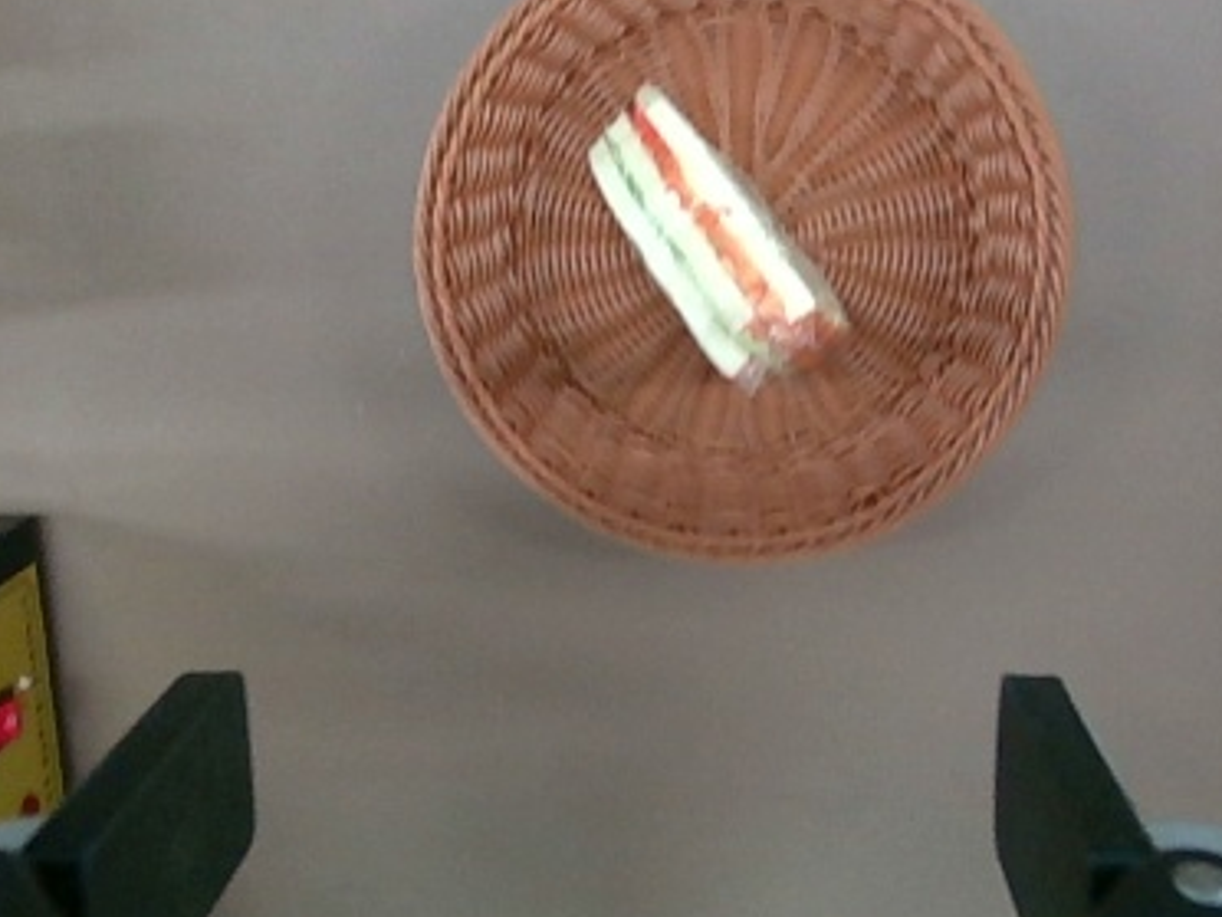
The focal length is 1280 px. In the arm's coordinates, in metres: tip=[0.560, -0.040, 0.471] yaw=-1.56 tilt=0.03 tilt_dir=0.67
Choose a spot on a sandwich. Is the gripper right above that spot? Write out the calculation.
Sandwich: pixel (714, 248)
Going straight down, the gripper lands at: (710, 295)
Error right in the image ≈ 0.001 m
Error up in the image ≈ 0.018 m
Image right, in the arm's axes = (cos(yaw), sin(yaw)) = (cos(-1.56), sin(-1.56)) = (0.011, -1.000)
Image up, in the arm's axes = (-sin(yaw), cos(yaw)) = (1.000, 0.011)
Move = error right × image right + error up × image up = 0.001 × (0.011, -1.000) + 0.018 × (1.000, 0.011) = (0.018, -0.001) m
New position = tip + move = (0.560, -0.040) + (0.018, -0.001) = (0.578, -0.041) m
Distance to move = √(0.018² + (-0.001)²) = 0.018 m
Lined up (within 0.02 m)? 0.018 < 0.02, so yes
